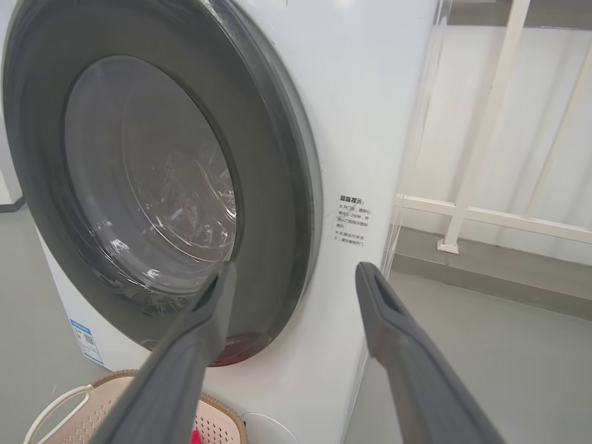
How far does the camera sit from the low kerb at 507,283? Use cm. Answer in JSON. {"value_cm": 97.5}
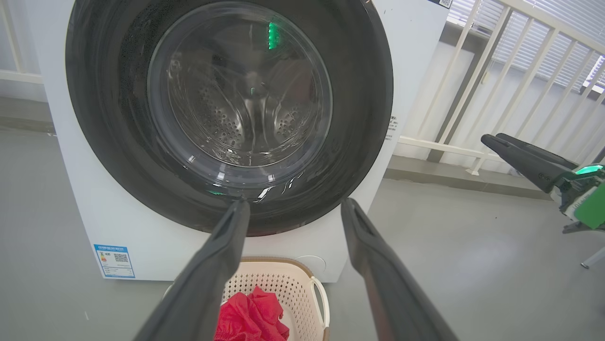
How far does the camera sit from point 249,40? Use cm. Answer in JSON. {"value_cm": 34.5}
